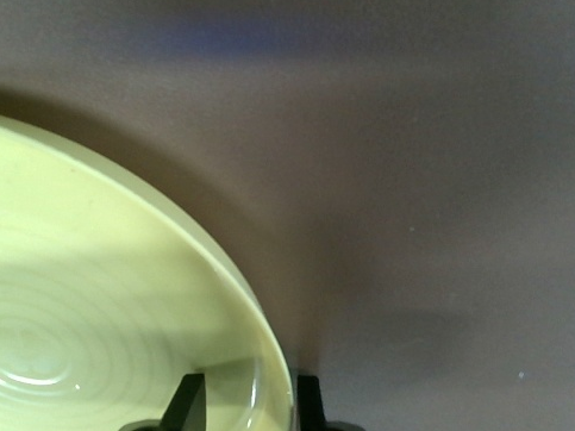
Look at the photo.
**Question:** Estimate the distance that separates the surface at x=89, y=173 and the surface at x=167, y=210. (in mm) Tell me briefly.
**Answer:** Approximately 20 mm.

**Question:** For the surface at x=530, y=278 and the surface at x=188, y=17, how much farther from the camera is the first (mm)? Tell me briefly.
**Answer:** Roughly 31 mm farther from the camera.

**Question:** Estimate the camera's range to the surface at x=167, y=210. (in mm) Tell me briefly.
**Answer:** Around 114 mm.

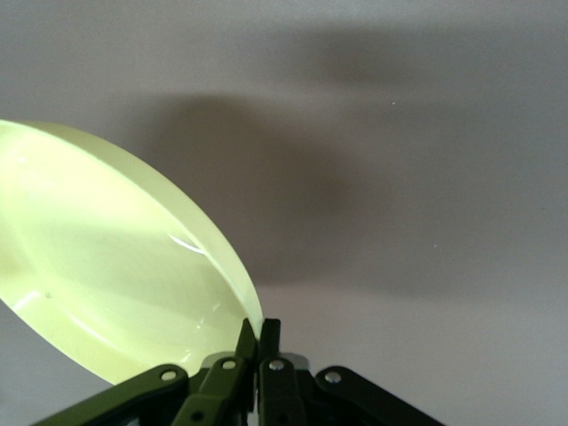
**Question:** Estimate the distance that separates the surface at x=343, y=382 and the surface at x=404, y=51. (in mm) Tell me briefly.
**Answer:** Approximately 214 mm.

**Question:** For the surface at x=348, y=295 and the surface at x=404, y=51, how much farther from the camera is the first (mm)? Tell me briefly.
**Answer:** Roughly 114 mm farther from the camera.

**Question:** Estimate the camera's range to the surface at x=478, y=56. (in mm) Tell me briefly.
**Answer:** Around 226 mm.

